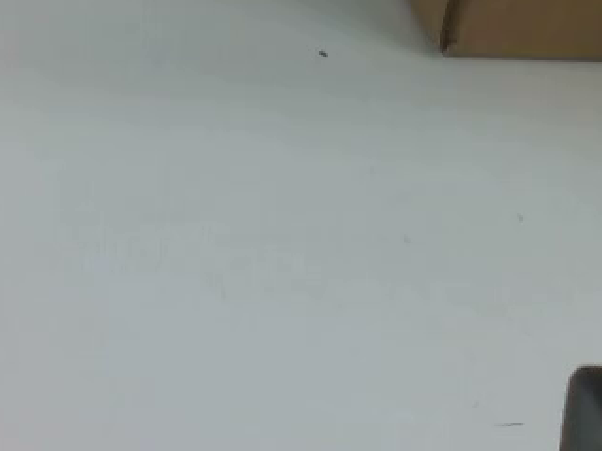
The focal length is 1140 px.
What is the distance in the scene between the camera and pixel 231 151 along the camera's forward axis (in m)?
0.318

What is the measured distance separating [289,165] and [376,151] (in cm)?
2.8

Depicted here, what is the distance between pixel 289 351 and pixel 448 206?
0.075 m

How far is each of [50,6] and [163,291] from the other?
12.2 centimetres

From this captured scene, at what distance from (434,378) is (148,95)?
12.0 centimetres

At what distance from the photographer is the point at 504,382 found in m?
0.276

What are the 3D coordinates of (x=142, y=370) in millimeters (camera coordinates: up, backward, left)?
(-33, -257, 36)

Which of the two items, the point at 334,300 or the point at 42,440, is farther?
the point at 334,300

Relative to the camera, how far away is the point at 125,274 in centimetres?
27.7

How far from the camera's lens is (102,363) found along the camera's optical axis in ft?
0.842

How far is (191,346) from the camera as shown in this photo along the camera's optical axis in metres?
0.265

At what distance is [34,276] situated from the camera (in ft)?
0.889

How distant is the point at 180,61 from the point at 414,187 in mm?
81

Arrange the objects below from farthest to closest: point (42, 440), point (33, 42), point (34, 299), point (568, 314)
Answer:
point (33, 42)
point (568, 314)
point (34, 299)
point (42, 440)

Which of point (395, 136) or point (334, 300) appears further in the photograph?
point (395, 136)

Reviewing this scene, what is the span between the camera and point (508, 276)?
0.994ft

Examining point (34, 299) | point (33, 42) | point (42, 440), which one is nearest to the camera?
point (42, 440)

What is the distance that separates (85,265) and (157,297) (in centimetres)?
2.0

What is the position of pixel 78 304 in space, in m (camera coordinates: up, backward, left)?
(-0.019, -0.268, 0.053)

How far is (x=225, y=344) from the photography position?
0.267m

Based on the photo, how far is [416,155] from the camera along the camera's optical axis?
333 millimetres

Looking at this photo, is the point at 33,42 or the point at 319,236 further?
the point at 33,42

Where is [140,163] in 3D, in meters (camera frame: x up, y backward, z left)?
(0.017, -0.308, 0.043)
